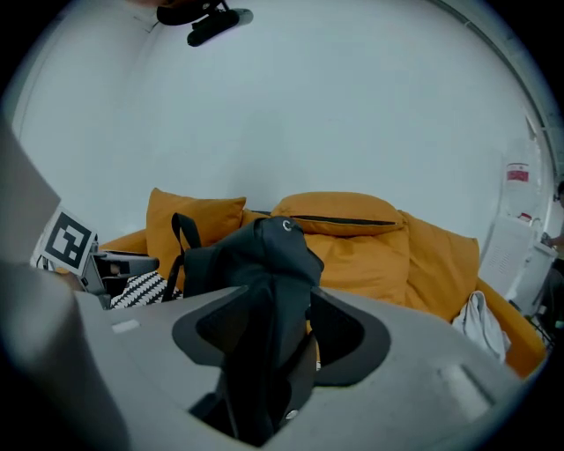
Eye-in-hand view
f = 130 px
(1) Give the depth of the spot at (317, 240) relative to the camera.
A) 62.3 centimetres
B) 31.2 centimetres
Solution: B) 31.2 centimetres
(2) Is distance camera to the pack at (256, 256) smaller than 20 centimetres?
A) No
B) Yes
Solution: B) Yes
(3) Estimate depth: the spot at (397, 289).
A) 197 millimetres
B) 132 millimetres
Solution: A) 197 millimetres
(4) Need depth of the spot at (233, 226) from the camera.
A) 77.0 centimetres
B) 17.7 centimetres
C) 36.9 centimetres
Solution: C) 36.9 centimetres
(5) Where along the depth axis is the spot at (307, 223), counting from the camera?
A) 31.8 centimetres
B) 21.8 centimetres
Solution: A) 31.8 centimetres
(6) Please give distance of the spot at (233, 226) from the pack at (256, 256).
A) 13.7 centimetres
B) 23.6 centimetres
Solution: B) 23.6 centimetres
